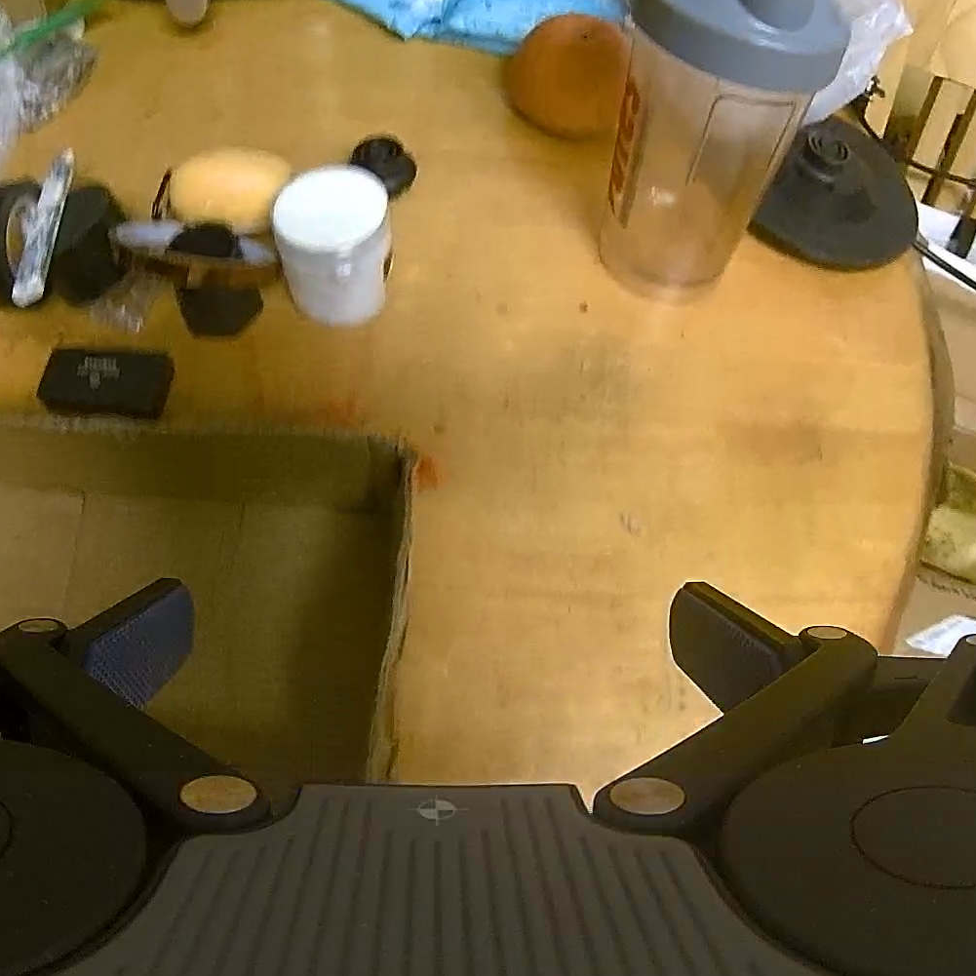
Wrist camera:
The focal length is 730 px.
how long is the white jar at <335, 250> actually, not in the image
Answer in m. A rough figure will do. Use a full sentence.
Taking its longest dimension, the white jar at <335, 250> measures about 0.08 metres.
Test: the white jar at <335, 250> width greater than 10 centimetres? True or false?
false
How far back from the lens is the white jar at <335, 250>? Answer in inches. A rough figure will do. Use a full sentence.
The estimated depth of the white jar at <335, 250> from the camera is 12 inches.
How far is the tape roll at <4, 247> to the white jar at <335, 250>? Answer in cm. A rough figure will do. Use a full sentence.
The distance of the tape roll at <4, 247> from the white jar at <335, 250> is about 18 centimetres.
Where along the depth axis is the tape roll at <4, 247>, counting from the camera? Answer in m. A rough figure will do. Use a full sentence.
The camera sees the tape roll at <4, 247> at a depth of 0.32 metres.
